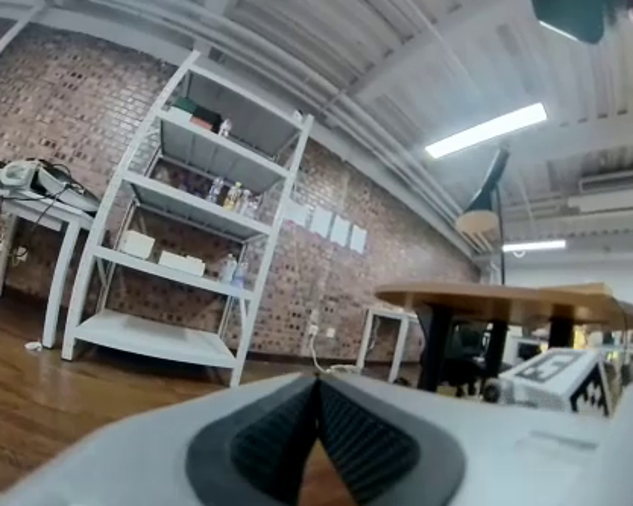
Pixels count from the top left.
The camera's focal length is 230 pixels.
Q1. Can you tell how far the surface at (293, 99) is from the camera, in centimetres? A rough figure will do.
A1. Roughly 221 cm.

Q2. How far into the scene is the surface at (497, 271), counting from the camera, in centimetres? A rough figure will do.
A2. Approximately 414 cm.

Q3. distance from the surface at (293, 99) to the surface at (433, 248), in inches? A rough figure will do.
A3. Roughly 112 in in a straight line.

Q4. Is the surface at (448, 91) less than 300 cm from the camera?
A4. yes

